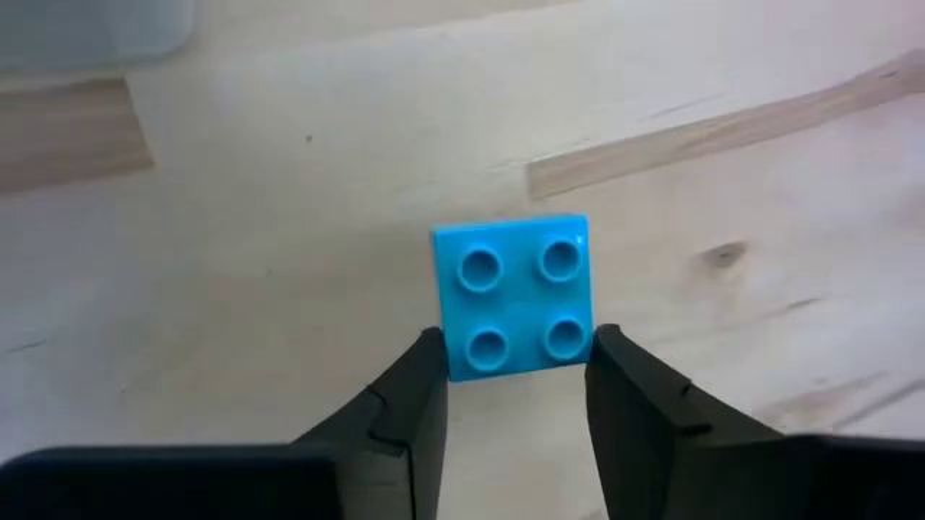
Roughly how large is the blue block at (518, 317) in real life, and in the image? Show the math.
Actual size: about 3.1 cm
Edge pixels: (509, 219), (523, 372)
Size in the image = sqrt((523 - 509)^2 + (372 - 219)^2) = 154 px
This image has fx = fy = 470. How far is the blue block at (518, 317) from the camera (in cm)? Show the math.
Distance = focal length * actual size / size in the image = 470 * 3.1 / 154 = 9.5 cm
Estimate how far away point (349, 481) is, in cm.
4.2
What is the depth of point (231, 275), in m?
0.121
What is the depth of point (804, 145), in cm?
17.0
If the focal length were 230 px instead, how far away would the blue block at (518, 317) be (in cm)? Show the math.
Distance = focal length * actual size / size in the image = 230 * 3.1 / 154 = 4.6 cm
